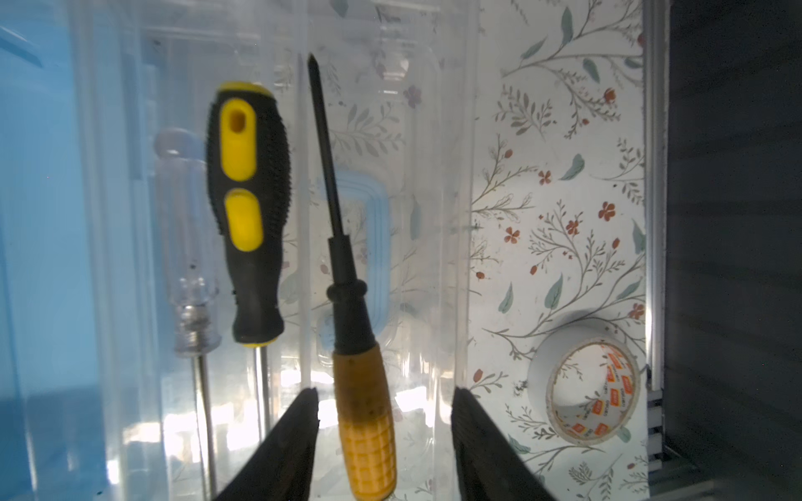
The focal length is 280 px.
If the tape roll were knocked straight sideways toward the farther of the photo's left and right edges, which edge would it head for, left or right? left
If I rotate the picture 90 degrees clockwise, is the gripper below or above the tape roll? above
